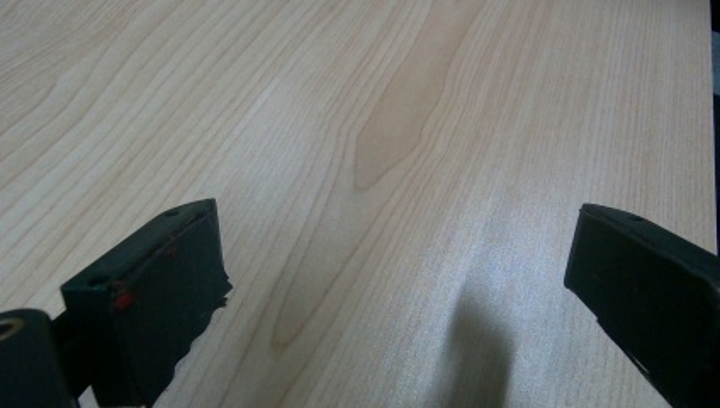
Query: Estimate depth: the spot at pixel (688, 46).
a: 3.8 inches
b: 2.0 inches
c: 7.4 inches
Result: c: 7.4 inches
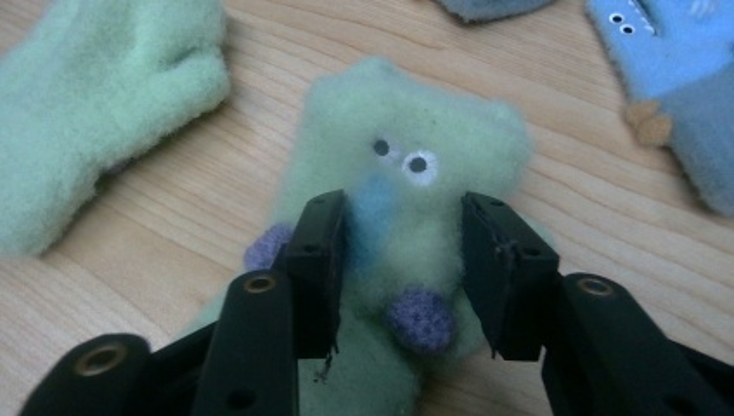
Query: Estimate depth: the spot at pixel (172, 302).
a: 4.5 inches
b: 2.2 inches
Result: a: 4.5 inches
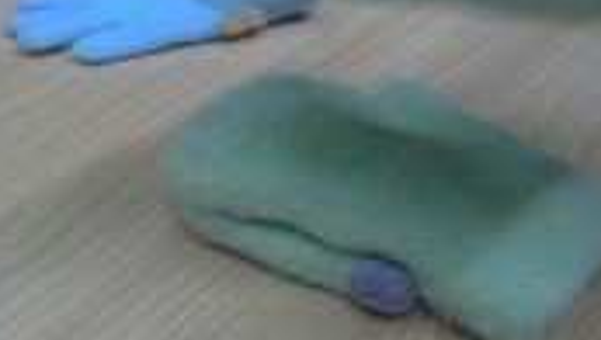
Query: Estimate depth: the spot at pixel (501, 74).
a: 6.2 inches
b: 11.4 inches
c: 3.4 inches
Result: b: 11.4 inches
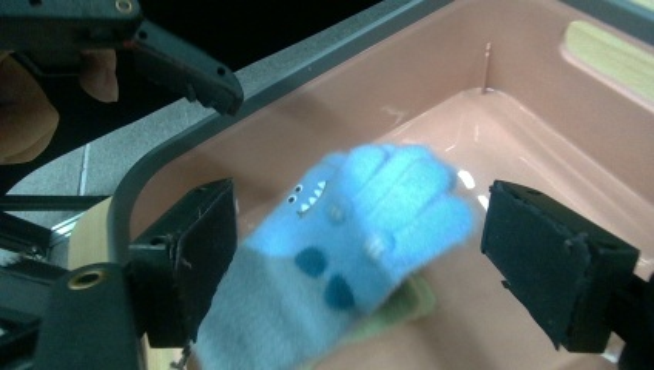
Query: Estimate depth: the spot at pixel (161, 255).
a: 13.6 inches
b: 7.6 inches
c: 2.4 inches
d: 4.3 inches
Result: c: 2.4 inches
